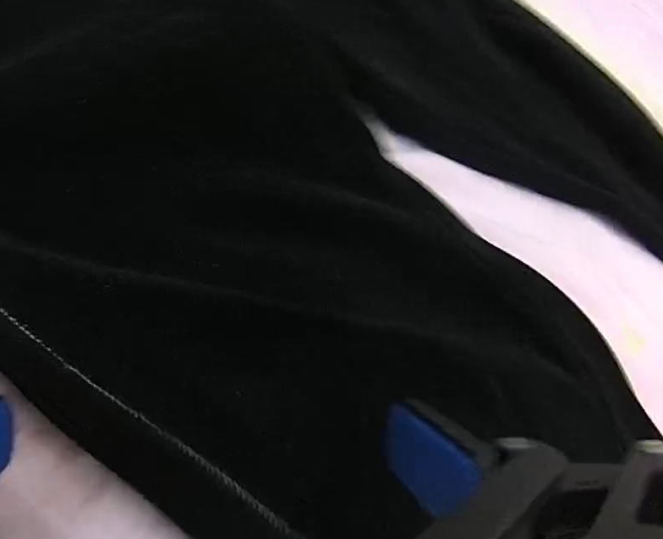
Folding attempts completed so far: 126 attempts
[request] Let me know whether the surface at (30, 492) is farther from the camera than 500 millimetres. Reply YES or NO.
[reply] NO
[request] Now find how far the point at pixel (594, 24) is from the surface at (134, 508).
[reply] 675 millimetres
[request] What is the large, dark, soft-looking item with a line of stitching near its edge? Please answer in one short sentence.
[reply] It is a piece of black fabric, possibly a garment.
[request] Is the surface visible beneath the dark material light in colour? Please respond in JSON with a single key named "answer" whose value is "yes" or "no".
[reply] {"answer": "yes"}
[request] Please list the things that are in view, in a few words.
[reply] Black fabric, a pale surface, and a gripper with blue tips.
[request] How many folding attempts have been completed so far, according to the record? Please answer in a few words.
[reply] 126 attempts
